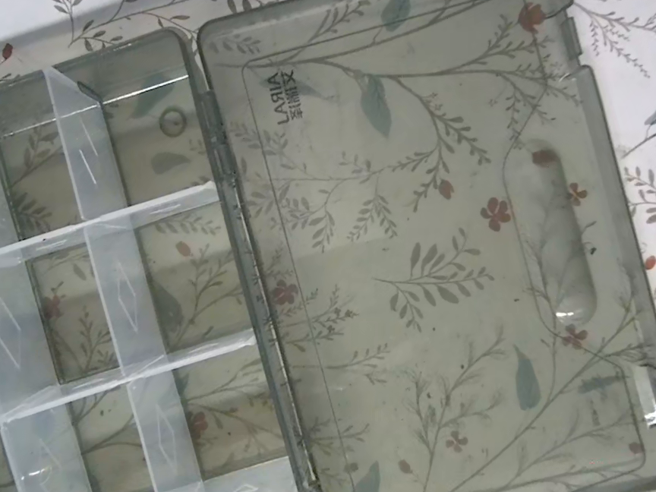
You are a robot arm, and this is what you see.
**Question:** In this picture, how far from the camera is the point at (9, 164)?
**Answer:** Roughly 11.8 inches.

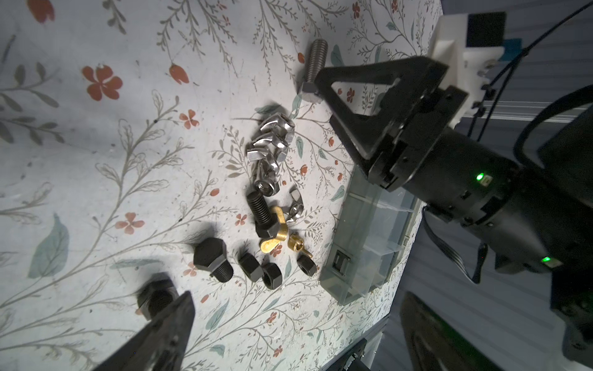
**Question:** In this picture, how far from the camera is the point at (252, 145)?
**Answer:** Roughly 7.2 inches.

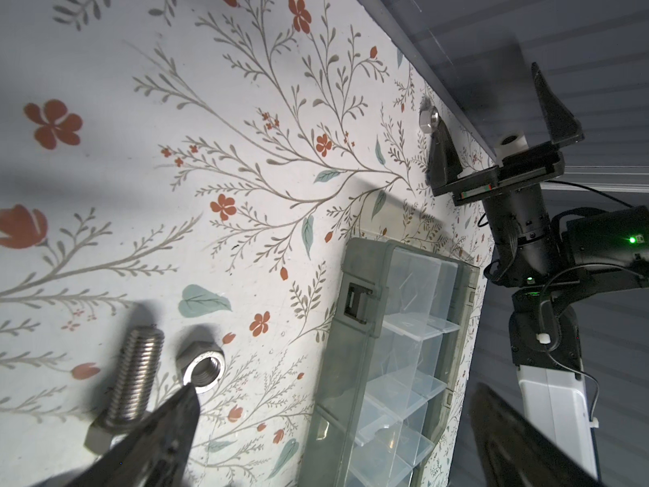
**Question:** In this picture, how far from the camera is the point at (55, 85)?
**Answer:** Roughly 4.3 inches.

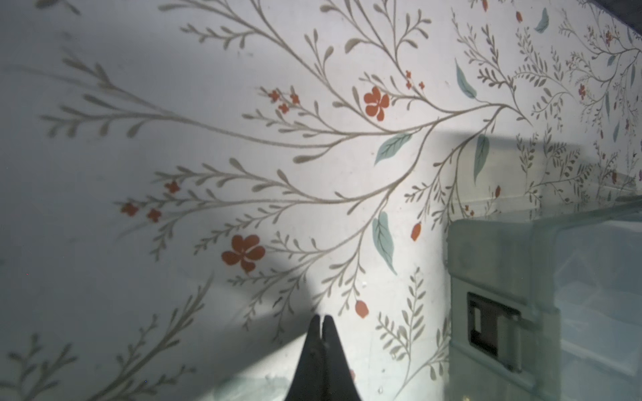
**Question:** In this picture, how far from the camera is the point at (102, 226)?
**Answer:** Roughly 2.7 inches.

